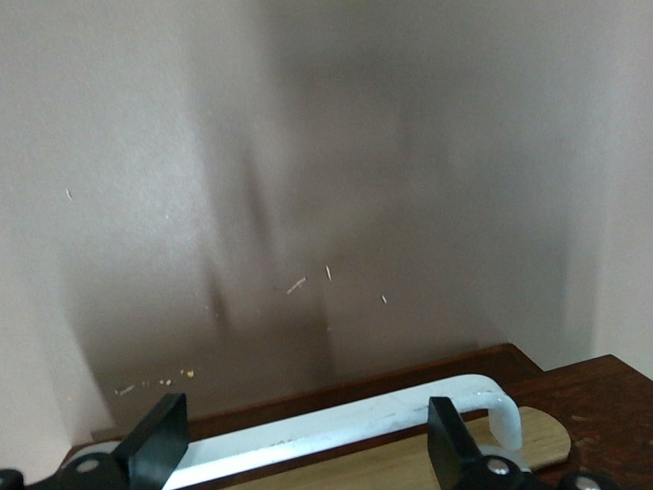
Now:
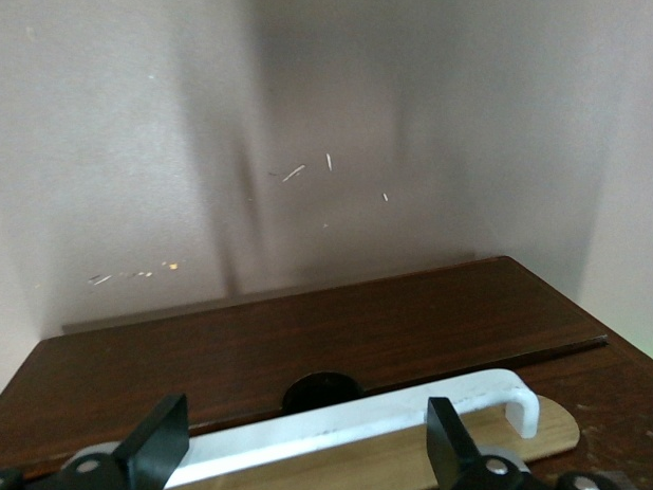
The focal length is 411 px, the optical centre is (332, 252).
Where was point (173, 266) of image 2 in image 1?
[190, 373]
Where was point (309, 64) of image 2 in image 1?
[304, 192]
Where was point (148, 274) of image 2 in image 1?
[168, 382]
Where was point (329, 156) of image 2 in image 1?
[328, 267]
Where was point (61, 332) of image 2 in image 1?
[90, 438]
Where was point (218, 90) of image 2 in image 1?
[224, 221]
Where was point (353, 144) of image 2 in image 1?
[349, 256]
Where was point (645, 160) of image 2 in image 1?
[639, 244]
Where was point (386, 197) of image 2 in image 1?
[384, 299]
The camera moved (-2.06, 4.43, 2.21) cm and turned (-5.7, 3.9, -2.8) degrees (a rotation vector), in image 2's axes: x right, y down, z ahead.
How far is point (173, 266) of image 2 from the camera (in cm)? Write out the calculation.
Same point in image 1: (190, 373)
Lens distortion: small
Corrected for the turn = (190, 373) rotated by (5.7, -3.9, 2.8) degrees = (157, 325)
Shift in y = 325 - 266 = 59 px
Pixels from centre = 325 - 252 = 73 px
Depth = (focal length * move down - pixels from centre * move ahead) / shift = (411 * 4.43 - 73 * 2.21) / 59 = (1820.73 - 161.33) / 59 = 1659.4 / 59 = 28.1 cm
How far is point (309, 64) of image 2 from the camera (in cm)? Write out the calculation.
Same point in image 1: (304, 192)
Lens distortion: small
Corrected for the turn = (304, 192) rotated by (5.7, -3.9, 2.8) degrees = (279, 147)
Shift in y = 147 - 64 = 83 px
Pixels from centre = 147 - 252 = -105 px
Depth = (focal length * move down - pixels from centre * move ahead) / shift = (411 * 4.43 - (-105) * 2.21) / 83 = (1820.73 - (-232.05)) / 83 = 2052.78 / 83 = 24.7 cm
